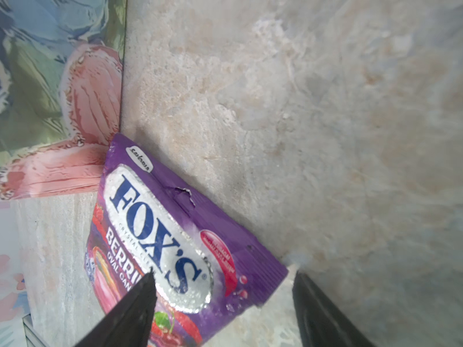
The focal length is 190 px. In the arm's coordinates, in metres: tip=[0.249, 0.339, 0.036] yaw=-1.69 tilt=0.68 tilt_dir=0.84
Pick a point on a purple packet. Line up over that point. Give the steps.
Purple packet: at (160, 228)
Spot straight below the gripper: (224, 283)
Offset right in the image ≈ -0.039 m
Offset up in the image ≈ 0.021 m
Image right, in the arm's axes = (cos(yaw), sin(yaw)) = (cos(-1.69), sin(-1.69)) = (-0.119, -0.993)
Image up, in the arm's axes = (-sin(yaw), cos(yaw)) = (0.993, -0.119)
Move = offset right × image right + offset up × image up = -0.039 × (-0.119, -0.993) + 0.021 × (0.993, -0.119) = (0.025, 0.036) m
Target = tip + move = (0.249, 0.339) + (0.025, 0.036) = (0.274, 0.375) m
Distance to move = √(0.025² + 0.036²) = 0.044 m
Lined up already (within 0.02 m)? 0.044 ≥ 0.02, so no
